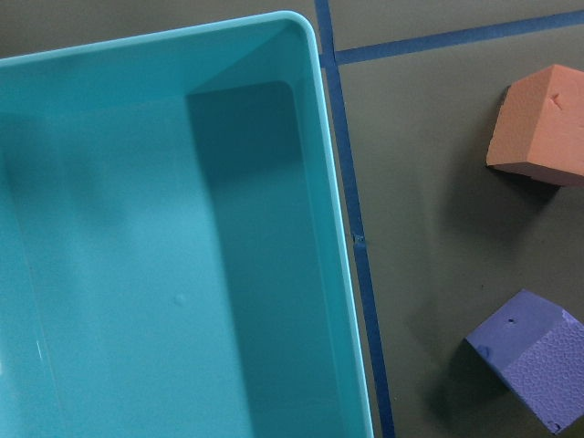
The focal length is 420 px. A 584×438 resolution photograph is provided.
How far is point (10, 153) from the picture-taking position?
314mm

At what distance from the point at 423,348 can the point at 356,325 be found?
13.6cm

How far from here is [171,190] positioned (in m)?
0.318

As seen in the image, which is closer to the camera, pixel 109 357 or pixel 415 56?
pixel 415 56

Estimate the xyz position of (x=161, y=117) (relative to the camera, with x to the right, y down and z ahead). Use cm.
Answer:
(-9.6, -7.7, 31.2)

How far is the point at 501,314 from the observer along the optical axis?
32.5cm

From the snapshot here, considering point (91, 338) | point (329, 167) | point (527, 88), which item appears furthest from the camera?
point (91, 338)

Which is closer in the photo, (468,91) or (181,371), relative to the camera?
(468,91)

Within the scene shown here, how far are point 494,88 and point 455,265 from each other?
0.135 m

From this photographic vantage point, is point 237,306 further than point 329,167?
Yes

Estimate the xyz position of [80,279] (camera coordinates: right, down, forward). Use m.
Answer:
(-0.162, 0.045, 0.325)

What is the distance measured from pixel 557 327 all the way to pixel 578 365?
0.098 feet

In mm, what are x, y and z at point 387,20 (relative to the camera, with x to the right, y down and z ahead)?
(69, -146, 307)

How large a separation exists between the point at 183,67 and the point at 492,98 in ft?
0.724

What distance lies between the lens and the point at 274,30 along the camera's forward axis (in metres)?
0.222

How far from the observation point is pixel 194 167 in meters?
0.316

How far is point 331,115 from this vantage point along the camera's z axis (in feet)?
1.033

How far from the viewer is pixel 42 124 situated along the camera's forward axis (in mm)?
312

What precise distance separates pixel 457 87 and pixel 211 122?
0.183 meters

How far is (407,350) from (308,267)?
103 mm

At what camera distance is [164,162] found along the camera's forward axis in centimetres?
31.6

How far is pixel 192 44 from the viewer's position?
22.3cm

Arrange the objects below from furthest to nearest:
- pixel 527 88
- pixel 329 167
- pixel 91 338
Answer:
pixel 91 338 > pixel 527 88 > pixel 329 167
